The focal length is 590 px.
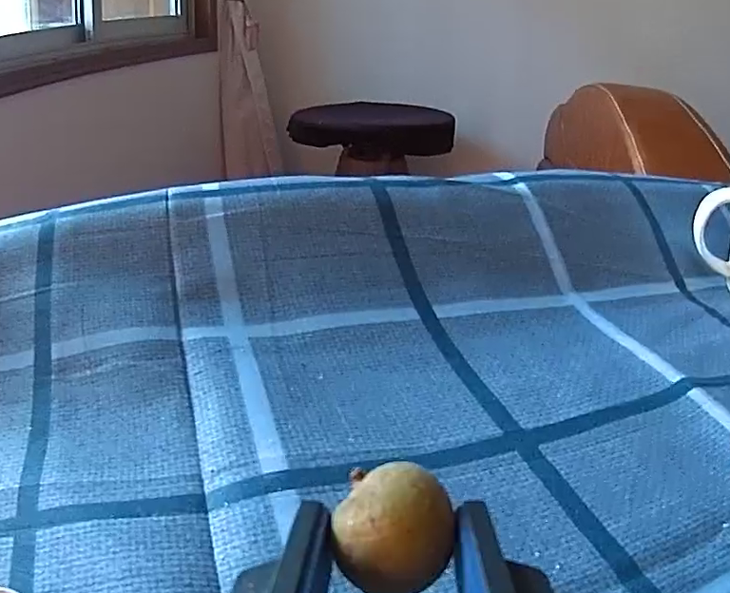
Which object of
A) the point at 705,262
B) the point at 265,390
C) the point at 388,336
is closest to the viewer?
the point at 265,390

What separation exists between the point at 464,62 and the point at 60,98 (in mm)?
1558

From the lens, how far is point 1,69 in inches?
44.16

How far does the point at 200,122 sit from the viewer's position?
6.914 ft

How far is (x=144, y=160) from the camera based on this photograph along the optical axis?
178.6 centimetres

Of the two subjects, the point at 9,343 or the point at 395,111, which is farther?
the point at 395,111

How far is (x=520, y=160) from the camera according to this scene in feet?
7.762

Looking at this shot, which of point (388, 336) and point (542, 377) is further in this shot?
point (388, 336)

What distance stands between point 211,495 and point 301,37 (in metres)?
2.426

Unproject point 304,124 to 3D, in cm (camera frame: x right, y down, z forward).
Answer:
(-21.1, -60.2, 195.6)

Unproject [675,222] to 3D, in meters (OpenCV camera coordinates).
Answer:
(0.240, -0.064, 0.406)

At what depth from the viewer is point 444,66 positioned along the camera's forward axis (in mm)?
2266

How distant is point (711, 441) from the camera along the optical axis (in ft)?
0.749

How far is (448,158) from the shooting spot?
95.38 inches

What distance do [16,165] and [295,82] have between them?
4.677 ft

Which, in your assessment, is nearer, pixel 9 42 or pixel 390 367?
pixel 390 367

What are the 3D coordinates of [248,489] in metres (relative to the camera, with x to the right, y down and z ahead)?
(-0.043, 0.070, 0.202)

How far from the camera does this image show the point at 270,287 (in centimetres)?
31.3

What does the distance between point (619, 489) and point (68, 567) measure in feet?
0.696

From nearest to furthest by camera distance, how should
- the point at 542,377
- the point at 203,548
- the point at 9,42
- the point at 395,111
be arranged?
the point at 203,548
the point at 542,377
the point at 9,42
the point at 395,111

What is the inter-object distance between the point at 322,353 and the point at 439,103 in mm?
2239

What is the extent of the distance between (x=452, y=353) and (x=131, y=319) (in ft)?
0.546

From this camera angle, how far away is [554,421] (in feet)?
0.809
